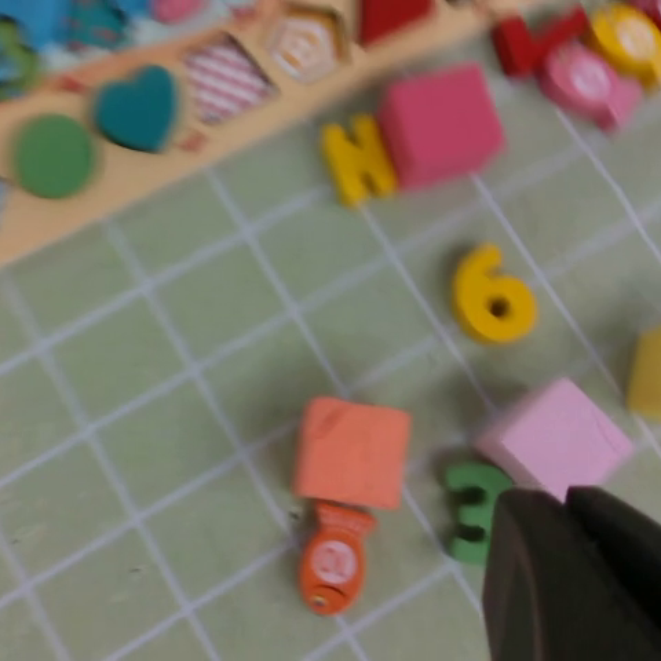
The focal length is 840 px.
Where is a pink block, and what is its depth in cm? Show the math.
Pixel: (555, 435)
Edge pixels: (518, 482), (596, 405)
Span in the image = sqrt((596 - 518)^2 + (482 - 405)^2) = 110 px
Physical span ≈ 4.1 cm
Depth = focal length * physical span / span in the image = 840 * 4.1 / 110 = 31.3 cm
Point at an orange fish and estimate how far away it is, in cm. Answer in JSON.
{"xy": [335, 572], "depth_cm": 31.7}
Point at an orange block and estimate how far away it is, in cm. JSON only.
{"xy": [354, 452], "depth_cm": 30.3}
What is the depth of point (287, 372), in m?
0.347
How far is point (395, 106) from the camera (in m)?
0.336
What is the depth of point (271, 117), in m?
0.373
